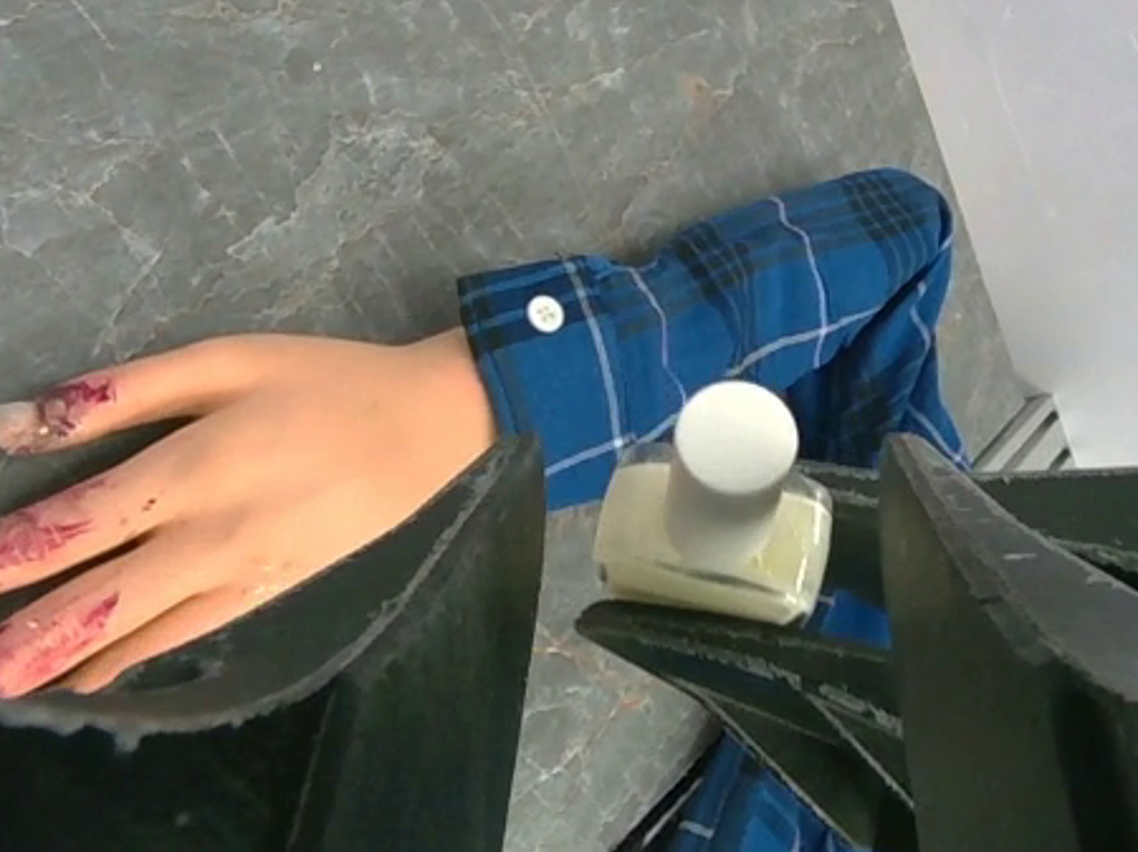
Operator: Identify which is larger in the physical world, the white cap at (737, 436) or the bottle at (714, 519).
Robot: bottle
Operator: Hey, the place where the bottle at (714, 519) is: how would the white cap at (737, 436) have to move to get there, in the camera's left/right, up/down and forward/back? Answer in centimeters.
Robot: left by 0.3, down by 1.3, forward by 1.3
